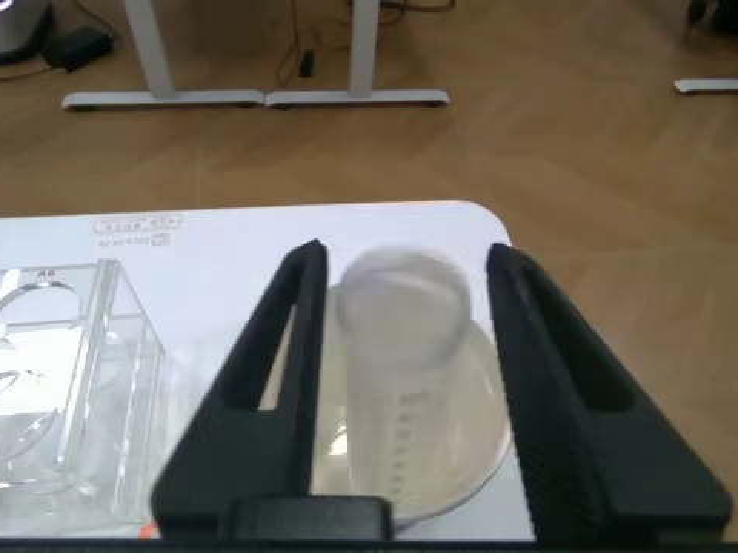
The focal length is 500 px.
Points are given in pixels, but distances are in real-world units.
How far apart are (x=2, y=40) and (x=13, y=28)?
51 mm

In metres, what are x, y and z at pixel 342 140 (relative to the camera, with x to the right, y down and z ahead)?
(-0.080, -0.407, 1.500)

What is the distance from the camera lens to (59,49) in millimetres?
1589

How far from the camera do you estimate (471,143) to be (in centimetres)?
153.5

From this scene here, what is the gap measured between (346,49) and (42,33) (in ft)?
3.441

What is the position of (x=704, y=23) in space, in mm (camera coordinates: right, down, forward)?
(1473, -1108, 2180)

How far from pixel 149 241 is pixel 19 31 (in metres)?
1.812

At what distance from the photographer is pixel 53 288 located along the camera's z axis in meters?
0.186

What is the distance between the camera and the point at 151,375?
0.215m

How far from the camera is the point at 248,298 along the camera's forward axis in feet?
0.875

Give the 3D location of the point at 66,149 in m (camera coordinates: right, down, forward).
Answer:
(-0.843, -0.354, 1.383)

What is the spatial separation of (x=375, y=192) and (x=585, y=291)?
1.945 ft

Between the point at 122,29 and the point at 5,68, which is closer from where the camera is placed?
the point at 5,68

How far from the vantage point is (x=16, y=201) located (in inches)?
49.29

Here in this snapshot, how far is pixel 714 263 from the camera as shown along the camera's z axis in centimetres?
130.2

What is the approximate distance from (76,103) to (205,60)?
44.7 cm

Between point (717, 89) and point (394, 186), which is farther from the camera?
point (717, 89)

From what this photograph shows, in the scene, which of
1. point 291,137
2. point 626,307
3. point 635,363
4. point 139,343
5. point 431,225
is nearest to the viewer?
point 139,343

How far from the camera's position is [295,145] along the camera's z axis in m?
1.469

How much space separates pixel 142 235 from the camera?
289mm

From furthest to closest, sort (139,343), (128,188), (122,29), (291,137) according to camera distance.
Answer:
1. (122,29)
2. (291,137)
3. (128,188)
4. (139,343)

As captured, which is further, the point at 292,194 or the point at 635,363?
the point at 292,194

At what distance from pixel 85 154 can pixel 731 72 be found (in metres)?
2.308
